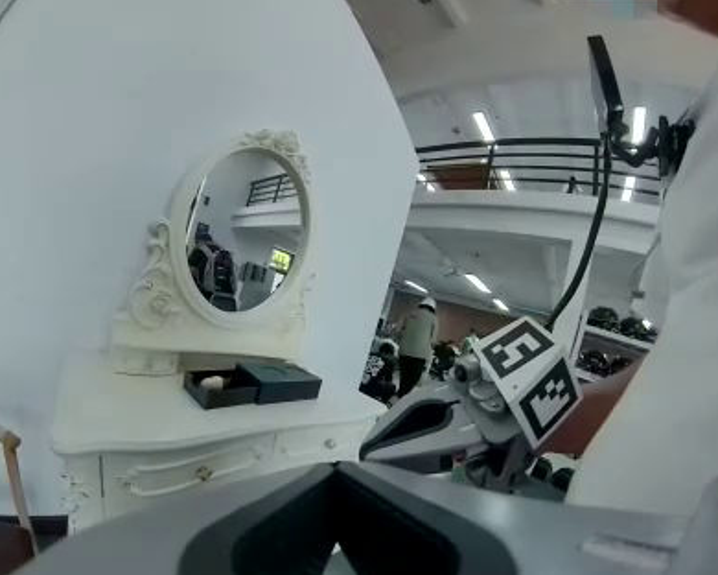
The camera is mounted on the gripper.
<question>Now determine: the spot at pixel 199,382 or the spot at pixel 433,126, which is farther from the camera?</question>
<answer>the spot at pixel 433,126</answer>
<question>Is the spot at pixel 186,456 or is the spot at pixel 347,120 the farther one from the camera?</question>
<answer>the spot at pixel 347,120</answer>
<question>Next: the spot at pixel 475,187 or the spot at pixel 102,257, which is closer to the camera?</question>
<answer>the spot at pixel 102,257</answer>
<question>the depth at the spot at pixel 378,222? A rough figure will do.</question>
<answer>5 ft</answer>
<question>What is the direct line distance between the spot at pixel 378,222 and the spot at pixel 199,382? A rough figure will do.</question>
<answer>4 ft</answer>
